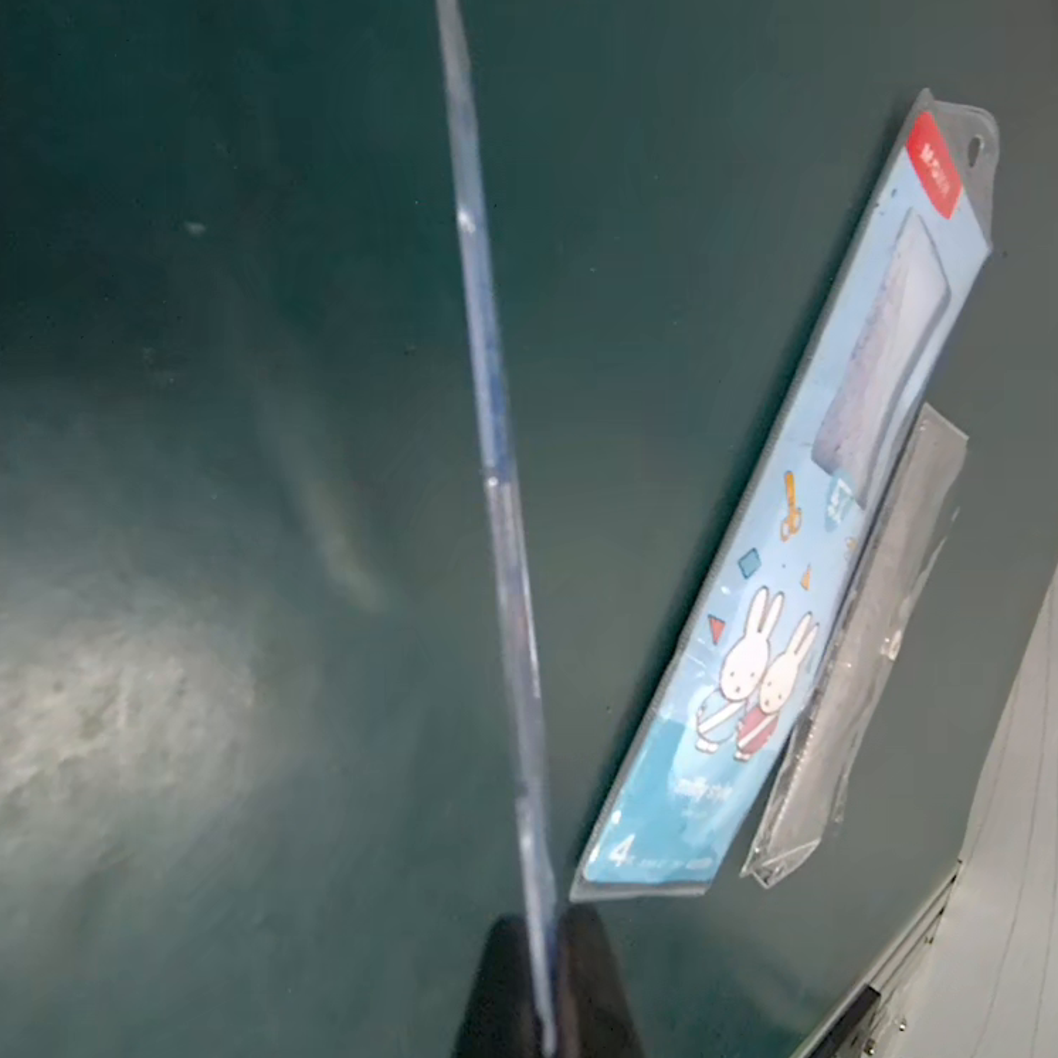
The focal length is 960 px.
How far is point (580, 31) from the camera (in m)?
0.153
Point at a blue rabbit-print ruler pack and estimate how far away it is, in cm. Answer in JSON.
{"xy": [745, 667], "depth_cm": 26.9}
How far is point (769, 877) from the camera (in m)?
0.375
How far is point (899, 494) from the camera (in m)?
0.347
